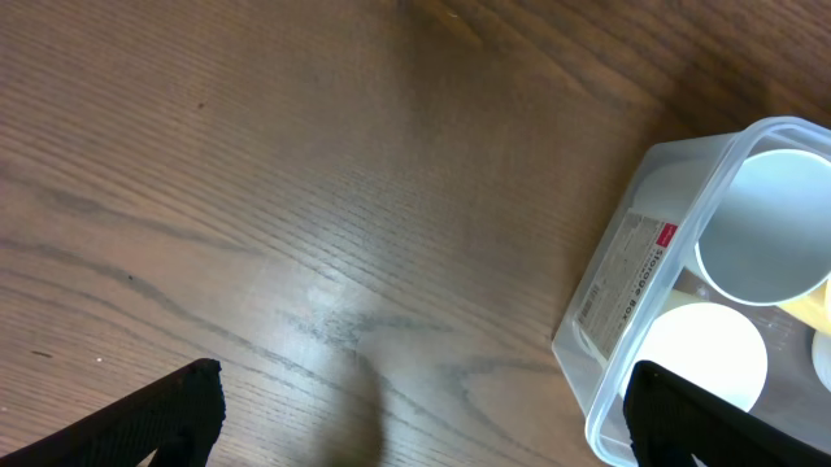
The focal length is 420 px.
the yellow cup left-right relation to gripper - Right
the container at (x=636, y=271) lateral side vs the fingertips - Right
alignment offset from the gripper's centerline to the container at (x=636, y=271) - Right 0.116 meters, then down 0.043 meters
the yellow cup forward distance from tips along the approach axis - 0.111 meters
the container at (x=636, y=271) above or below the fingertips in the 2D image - Above
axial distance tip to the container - 0.120 meters
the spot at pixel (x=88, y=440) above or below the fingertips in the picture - Below
